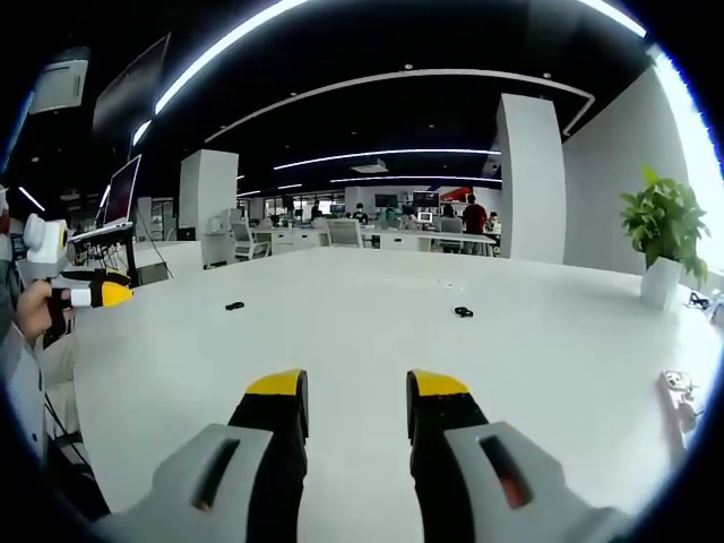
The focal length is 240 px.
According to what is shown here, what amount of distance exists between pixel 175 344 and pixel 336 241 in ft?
8.418

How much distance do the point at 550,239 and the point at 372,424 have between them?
302.5cm

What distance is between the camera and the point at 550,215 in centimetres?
210.3

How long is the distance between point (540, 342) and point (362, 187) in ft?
16.812

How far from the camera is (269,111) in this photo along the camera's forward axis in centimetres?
304.1

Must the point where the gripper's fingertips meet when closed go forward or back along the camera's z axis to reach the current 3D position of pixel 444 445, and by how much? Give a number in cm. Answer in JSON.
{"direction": "back", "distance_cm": 7.6}

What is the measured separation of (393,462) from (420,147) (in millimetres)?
4978

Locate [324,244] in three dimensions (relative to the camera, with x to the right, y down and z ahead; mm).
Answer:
(-452, -313, 2888)

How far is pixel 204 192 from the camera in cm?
378.6

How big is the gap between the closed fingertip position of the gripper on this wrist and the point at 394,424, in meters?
0.069

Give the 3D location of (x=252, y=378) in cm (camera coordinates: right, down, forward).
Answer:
(-10.6, 10.6, 20.0)

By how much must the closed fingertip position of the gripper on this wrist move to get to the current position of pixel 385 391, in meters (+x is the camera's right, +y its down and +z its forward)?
(0.010, 0.054, 0.067)

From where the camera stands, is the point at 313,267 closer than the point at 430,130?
Yes

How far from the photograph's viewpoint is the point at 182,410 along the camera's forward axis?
13.4cm

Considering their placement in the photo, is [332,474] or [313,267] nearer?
[332,474]

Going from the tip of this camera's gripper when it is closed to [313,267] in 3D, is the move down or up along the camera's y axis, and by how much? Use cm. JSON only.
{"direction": "up", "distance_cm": 6.4}

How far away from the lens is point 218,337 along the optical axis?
0.878 feet

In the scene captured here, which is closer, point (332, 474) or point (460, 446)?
point (460, 446)

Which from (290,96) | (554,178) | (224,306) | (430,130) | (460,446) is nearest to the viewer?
(460,446)

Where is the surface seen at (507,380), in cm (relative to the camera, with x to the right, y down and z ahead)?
(15.0, 11.3, 19.2)

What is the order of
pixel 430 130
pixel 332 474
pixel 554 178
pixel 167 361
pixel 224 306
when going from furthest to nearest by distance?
pixel 430 130 > pixel 554 178 > pixel 224 306 > pixel 167 361 > pixel 332 474

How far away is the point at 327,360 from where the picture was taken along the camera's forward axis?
0.246 metres

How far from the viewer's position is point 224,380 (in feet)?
0.616

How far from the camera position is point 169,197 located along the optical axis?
13.549 ft

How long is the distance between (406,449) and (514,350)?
0.206 meters

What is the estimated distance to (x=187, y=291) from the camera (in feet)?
1.433

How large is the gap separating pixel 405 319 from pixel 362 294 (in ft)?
0.450
